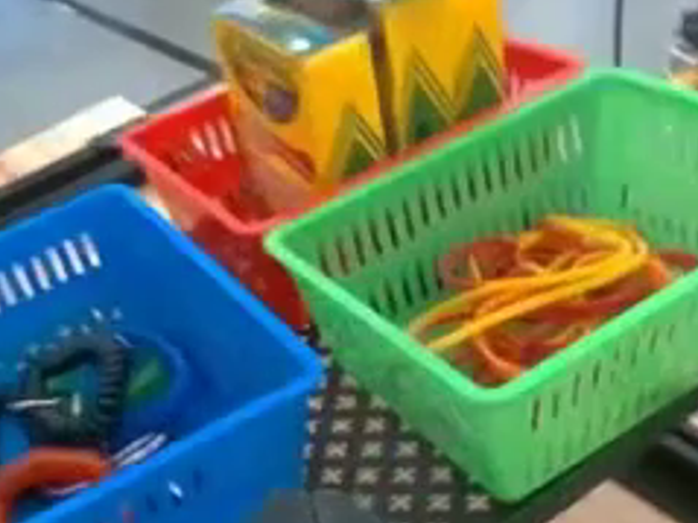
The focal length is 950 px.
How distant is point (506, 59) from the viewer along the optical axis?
0.40 m

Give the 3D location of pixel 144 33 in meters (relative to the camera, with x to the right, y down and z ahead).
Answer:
(-0.762, -0.833, 3.533)

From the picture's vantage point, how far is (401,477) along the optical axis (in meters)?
0.29

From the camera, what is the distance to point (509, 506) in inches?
10.82

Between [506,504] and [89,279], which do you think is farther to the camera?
[89,279]

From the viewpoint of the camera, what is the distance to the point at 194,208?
34.9 centimetres

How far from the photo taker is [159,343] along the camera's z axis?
12.88 inches

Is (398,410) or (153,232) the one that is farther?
(153,232)

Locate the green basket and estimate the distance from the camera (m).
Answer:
(591,273), 0.300 m

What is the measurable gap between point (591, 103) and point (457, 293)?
0.09 m

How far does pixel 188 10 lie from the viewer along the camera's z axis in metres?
3.63

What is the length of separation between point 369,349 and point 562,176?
124 millimetres

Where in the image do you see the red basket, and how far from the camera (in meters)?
(185,138), 0.405 meters

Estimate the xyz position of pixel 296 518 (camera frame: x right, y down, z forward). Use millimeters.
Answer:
(-5, 26, 94)

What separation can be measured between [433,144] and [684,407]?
0.13m

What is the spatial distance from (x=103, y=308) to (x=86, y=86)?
3.04 m

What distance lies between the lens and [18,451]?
311 millimetres

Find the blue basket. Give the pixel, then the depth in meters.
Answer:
(71, 404), 0.303 meters

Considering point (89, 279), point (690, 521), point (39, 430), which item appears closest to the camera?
point (39, 430)

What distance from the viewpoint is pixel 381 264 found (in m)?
0.33
